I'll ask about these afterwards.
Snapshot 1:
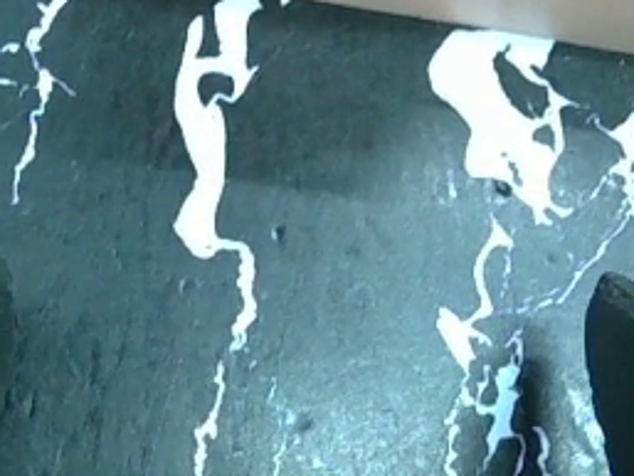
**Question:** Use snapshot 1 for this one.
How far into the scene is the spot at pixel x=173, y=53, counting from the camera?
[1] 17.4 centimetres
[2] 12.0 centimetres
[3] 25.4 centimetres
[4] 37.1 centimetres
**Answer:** 1

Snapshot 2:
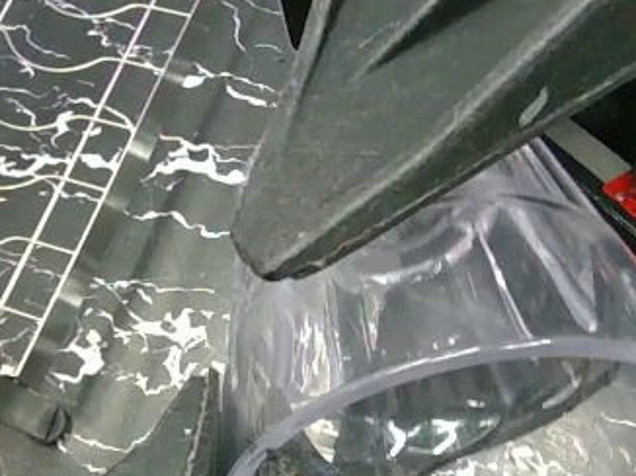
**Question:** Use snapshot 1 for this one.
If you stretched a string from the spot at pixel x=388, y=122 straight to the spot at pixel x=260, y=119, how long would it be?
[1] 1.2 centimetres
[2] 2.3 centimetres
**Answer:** 2

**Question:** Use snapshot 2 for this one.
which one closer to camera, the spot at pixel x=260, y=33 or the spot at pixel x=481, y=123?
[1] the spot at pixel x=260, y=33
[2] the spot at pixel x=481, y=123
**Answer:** 2

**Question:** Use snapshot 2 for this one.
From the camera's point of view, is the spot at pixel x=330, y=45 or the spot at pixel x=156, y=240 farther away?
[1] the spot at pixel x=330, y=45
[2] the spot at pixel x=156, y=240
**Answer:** 2

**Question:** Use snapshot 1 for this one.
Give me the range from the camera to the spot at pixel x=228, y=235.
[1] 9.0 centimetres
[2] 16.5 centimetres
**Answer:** 2

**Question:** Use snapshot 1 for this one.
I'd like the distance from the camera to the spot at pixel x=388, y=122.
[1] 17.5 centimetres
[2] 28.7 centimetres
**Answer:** 1

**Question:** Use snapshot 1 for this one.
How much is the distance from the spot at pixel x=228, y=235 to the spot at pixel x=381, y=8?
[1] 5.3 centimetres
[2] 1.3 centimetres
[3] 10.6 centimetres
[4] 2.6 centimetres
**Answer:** 1

